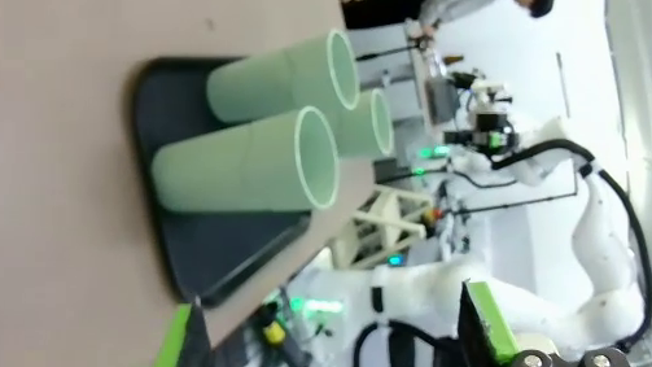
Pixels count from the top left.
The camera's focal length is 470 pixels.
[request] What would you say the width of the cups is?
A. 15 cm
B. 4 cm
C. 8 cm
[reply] C.
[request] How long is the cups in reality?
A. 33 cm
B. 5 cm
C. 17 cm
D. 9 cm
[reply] C.
